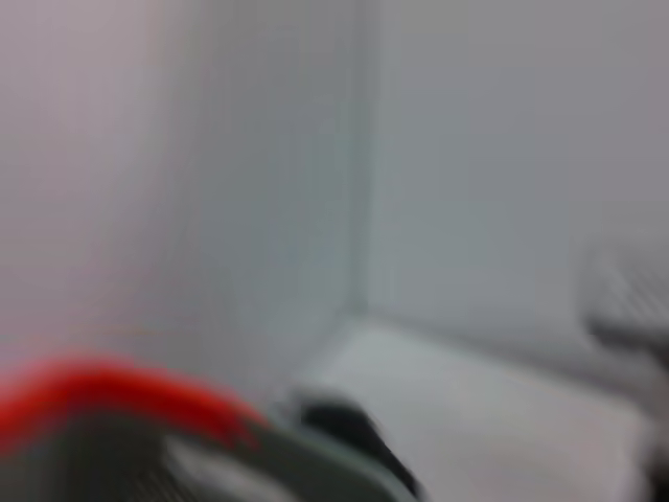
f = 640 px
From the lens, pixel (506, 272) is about 81 cm away.
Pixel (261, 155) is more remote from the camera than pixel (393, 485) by 26 cm.
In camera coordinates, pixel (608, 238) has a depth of 75 cm.
